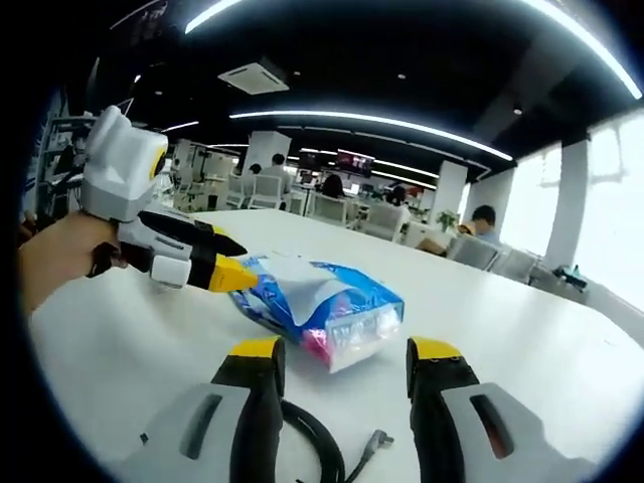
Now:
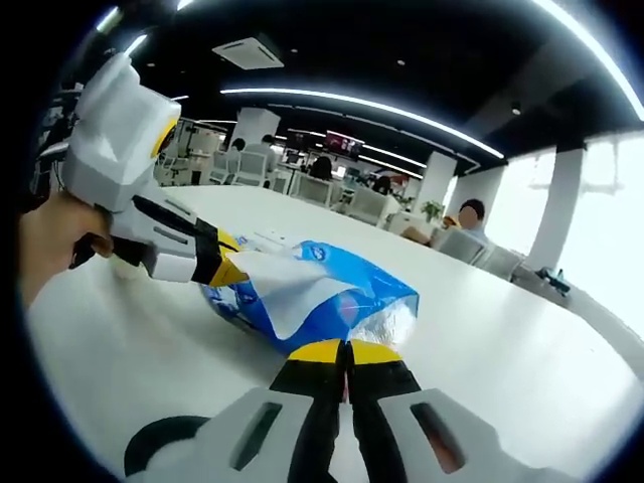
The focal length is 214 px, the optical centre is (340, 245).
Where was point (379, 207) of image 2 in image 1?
[394, 221]
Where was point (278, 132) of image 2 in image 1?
[290, 153]
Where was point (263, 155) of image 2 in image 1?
[278, 177]
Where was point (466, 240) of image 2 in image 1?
[480, 247]
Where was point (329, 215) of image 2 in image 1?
[342, 232]
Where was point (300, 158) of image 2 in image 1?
[314, 178]
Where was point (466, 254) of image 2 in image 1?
[481, 260]
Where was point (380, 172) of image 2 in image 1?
[394, 186]
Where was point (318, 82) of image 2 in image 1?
[324, 101]
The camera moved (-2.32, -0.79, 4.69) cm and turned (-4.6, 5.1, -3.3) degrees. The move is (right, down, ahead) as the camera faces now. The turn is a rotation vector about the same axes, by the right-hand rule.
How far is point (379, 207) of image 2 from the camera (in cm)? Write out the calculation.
Same point in image 1: (394, 221)
Lens distortion: small
With the camera's turn undone = (394, 221) rotated by (4.6, -5.1, 3.3) degrees = (376, 207)
Shift in x = 376 - 379 = -3 px, too small to triangulate
Depth by eye ≈ 309.2 cm
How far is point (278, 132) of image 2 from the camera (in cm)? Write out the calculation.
Same point in image 1: (290, 153)
Lens distortion: too large to triangulate
Depth by eye ≈ 512.4 cm
